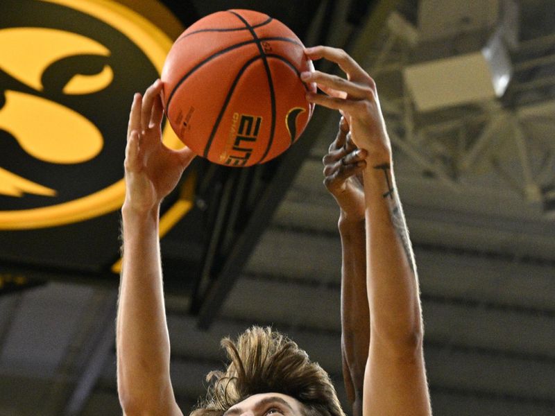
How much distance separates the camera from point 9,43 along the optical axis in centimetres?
440

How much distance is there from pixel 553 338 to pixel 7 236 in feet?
35.7

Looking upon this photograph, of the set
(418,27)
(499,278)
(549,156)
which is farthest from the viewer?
(499,278)

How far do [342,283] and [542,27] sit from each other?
7.02 m

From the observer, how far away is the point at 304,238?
500 inches

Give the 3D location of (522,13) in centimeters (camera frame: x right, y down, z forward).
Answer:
(247, -196, 872)

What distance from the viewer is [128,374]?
7.75 feet

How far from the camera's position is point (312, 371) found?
2.45m

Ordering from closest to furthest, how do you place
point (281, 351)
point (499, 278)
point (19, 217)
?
1. point (281, 351)
2. point (19, 217)
3. point (499, 278)

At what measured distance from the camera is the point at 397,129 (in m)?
9.85

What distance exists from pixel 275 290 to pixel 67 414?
465cm

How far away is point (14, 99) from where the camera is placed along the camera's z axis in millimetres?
4742

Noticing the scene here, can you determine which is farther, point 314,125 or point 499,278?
point 499,278

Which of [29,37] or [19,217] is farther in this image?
[19,217]

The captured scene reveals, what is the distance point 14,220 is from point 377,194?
407cm

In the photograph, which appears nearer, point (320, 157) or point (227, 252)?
point (227, 252)

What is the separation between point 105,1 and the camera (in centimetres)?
411

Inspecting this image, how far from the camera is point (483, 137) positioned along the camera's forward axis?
9.30 m

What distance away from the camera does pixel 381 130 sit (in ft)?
6.65

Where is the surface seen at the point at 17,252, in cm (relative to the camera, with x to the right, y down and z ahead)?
(-175, 30, 583)

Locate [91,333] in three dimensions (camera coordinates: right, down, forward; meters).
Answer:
(-3.06, 2.06, 14.22)

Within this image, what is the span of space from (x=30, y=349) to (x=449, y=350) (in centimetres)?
706

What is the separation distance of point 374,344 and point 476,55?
5725 millimetres
